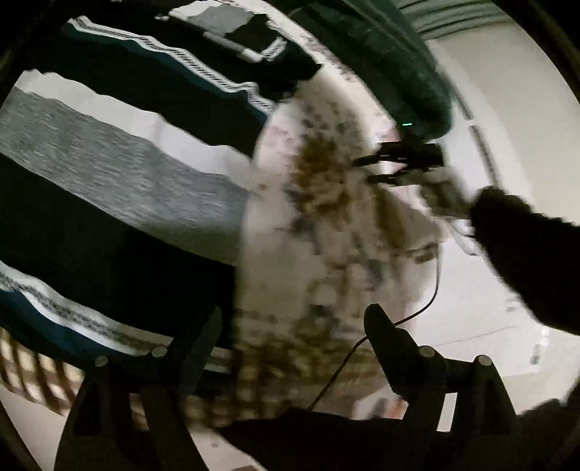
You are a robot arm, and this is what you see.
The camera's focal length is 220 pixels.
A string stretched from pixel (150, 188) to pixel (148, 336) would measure 11 cm.
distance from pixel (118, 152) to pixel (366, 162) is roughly 39 cm
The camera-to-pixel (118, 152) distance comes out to 11 cm.
